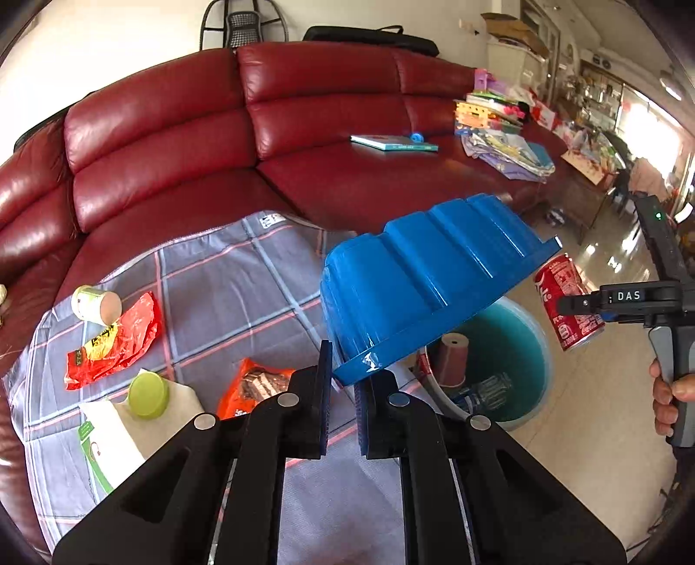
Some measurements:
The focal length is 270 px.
the depth at the red sofa at (174, 143)? Roughly is fine. Answer: Approx. 67 cm.
What is the direct line distance between the green lid at (149, 394) and the red wrapper at (117, 339)? Roughly is fine. Answer: Approx. 12 cm.
What distance is the blue plastic tray at (435, 278) from the camera at? Roughly is fine. Answer: Approx. 9 cm.
Does the red wrapper at (117, 339) or the orange snack packet at (256, 387) sit farther from the camera? Answer: The red wrapper.
From the camera, how far is the teal bin at (517, 347)? Roughly is fine. Answer: Approx. 39 cm.
What's the depth of the green lid at (149, 394) in this frame? Roughly is fine. Answer: Approx. 22 cm.
Depth to the spot at (315, 239), please. Roughly is fine. Answer: Approx. 50 cm.
